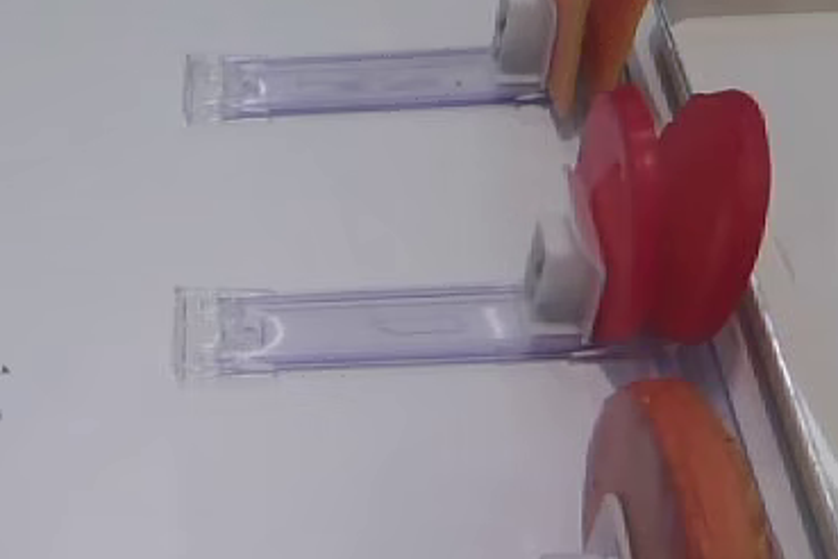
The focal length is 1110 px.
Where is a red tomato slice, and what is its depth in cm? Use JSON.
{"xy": [711, 146], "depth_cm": 33.2}
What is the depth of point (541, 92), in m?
0.47
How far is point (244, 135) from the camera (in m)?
0.47
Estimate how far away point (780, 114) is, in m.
0.45
